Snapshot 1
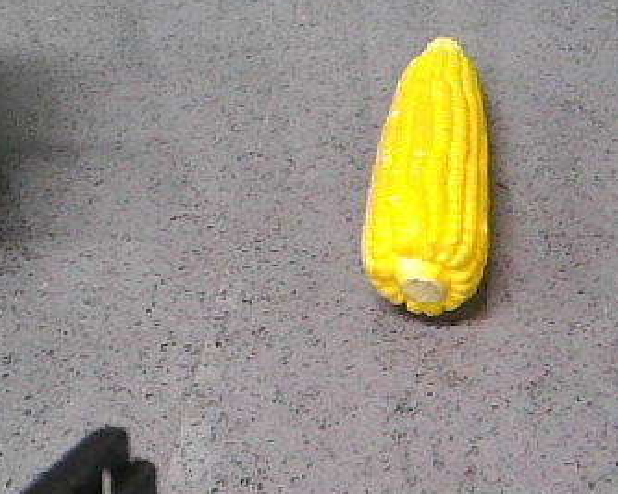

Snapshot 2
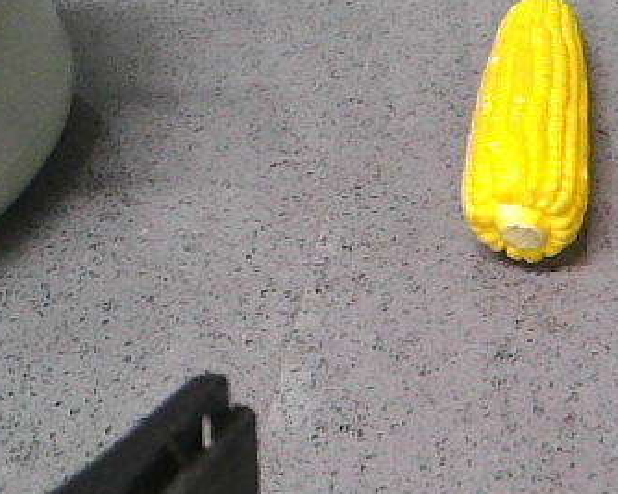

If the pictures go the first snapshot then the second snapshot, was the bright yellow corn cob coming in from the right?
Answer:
no
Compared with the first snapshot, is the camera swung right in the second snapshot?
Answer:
no
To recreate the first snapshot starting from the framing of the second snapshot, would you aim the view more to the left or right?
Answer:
right
